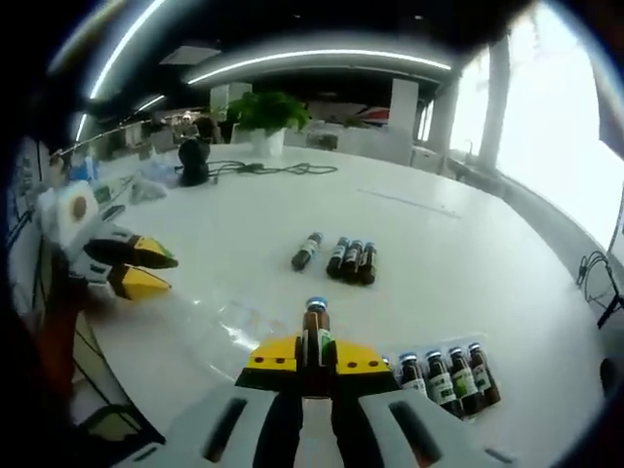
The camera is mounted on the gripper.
the spot at (x=204, y=354)/the spot at (x=238, y=218) closer to camera: The spot at (x=204, y=354).
nearer item, the spot at (x=371, y=67) vs the spot at (x=167, y=281): The spot at (x=167, y=281).
the spot at (x=329, y=282) distance to camera: 23 cm.
the spot at (x=171, y=205) z-depth: 37 cm.
the spot at (x=191, y=341) distance from lens: 14 cm.
